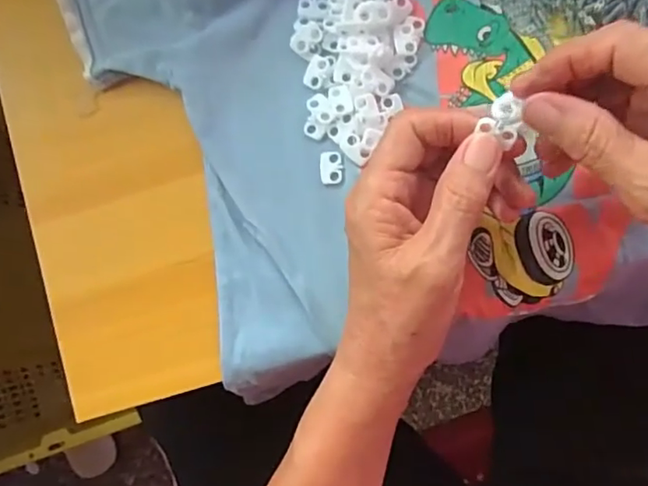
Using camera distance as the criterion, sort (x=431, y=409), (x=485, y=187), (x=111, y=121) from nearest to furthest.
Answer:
(x=485, y=187) → (x=111, y=121) → (x=431, y=409)

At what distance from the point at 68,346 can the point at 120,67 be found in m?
0.166

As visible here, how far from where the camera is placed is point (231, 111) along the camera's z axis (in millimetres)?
329

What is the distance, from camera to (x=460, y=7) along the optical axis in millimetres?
313

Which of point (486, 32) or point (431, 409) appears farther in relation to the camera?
point (431, 409)

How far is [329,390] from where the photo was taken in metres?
0.271

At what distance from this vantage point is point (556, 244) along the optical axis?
0.291 metres

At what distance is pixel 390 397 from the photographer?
26.2 centimetres

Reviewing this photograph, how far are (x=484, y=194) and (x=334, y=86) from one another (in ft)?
0.412

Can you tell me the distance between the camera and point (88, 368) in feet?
1.110

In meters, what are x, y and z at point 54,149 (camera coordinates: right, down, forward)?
(-0.161, -0.056, 0.347)

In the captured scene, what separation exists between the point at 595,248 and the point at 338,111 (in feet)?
0.526

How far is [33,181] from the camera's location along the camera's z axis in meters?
0.347

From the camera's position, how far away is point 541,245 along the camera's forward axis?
0.960 ft

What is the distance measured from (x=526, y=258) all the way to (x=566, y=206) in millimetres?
36

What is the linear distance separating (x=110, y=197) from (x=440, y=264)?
22.1cm

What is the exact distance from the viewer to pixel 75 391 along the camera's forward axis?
33.5 cm

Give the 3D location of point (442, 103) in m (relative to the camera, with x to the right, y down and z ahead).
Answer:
(0.068, -0.079, 0.311)

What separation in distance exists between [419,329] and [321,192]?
110 mm

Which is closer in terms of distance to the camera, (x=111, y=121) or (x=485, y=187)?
(x=485, y=187)

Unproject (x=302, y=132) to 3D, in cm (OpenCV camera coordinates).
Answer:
(-1.2, -6.3, 32.1)

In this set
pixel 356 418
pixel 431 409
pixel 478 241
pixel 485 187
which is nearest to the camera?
pixel 485 187

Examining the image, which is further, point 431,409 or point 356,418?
point 431,409
